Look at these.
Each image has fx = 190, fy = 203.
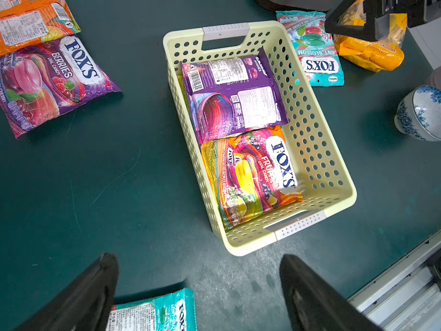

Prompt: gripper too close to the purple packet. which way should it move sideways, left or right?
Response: Right.

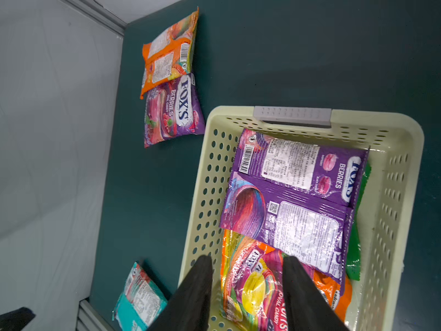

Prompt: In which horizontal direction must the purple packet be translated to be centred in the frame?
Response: Left.

